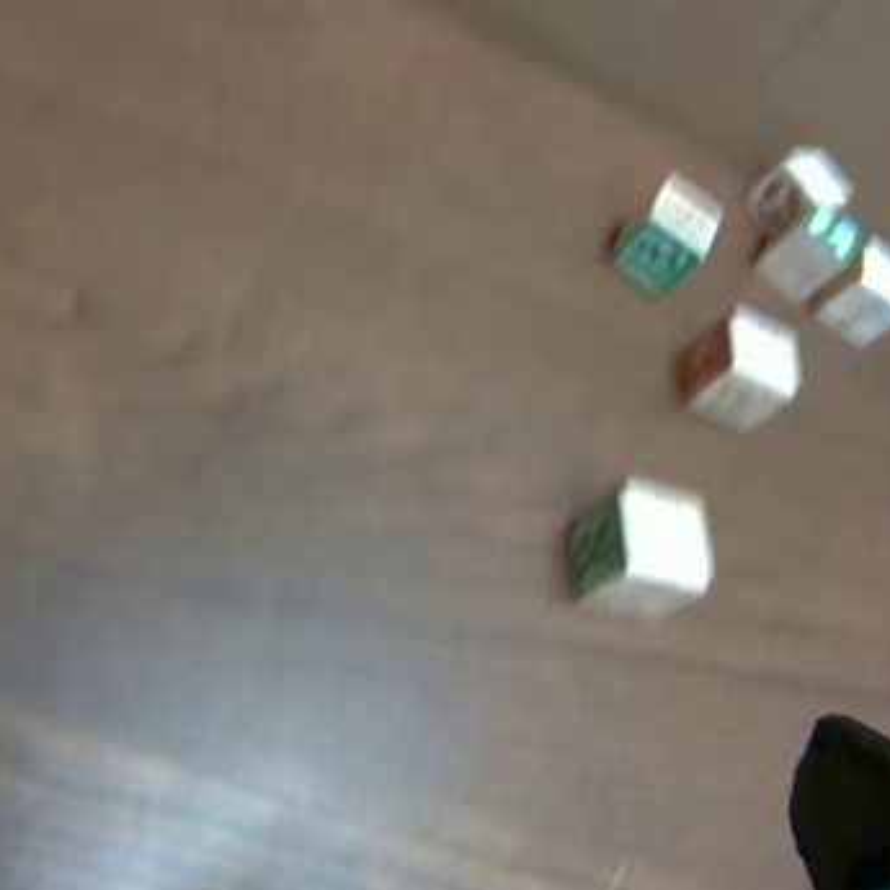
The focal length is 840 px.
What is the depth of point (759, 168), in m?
0.47
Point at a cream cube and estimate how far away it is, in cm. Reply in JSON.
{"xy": [739, 362], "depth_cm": 32.8}
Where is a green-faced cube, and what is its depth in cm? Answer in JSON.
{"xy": [641, 543], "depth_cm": 26.1}
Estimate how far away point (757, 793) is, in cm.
27.0
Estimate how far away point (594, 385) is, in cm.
33.3
